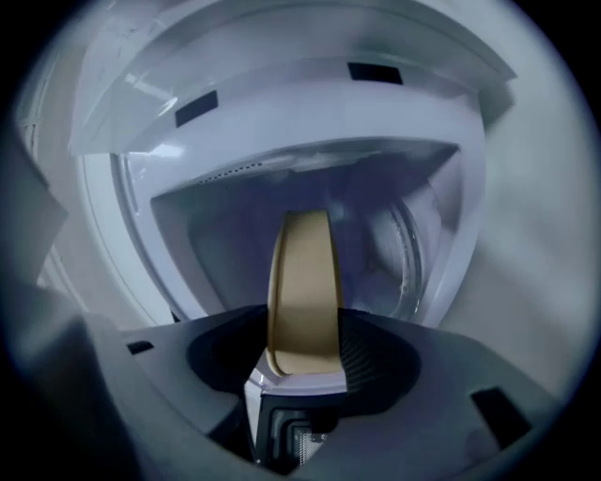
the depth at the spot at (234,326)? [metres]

Estimated at 0.061 metres.

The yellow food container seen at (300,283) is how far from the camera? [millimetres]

Close to 98 millimetres.

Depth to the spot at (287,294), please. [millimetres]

The depth is 95 millimetres.

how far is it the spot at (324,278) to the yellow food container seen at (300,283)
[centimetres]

I get 1.7 centimetres.

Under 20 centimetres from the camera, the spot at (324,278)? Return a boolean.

True

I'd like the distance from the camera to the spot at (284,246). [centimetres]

10.8 centimetres.

